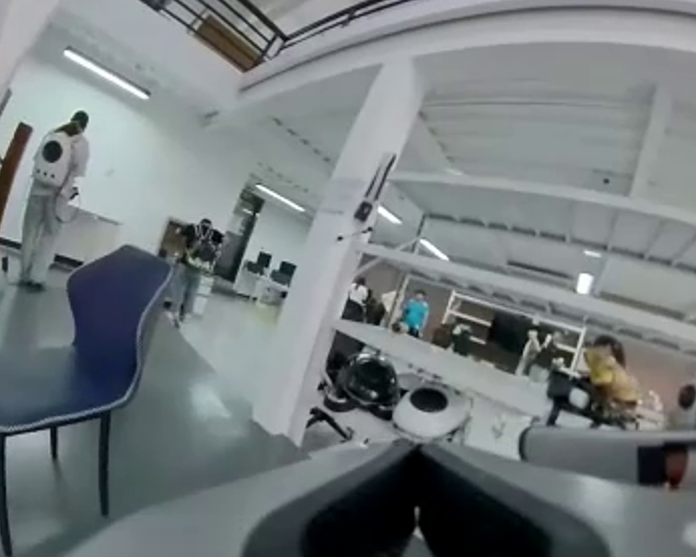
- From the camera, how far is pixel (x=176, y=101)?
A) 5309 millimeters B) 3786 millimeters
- B) 3786 millimeters
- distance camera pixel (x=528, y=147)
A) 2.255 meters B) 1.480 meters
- A) 2.255 meters
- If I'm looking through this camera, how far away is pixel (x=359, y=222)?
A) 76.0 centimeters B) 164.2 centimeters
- B) 164.2 centimeters
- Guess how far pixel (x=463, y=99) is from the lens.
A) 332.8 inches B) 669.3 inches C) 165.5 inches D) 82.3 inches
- D) 82.3 inches
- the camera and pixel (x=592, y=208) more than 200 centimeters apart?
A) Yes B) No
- B) No
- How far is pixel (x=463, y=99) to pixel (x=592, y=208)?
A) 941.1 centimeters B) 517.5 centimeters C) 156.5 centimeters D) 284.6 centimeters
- C) 156.5 centimeters
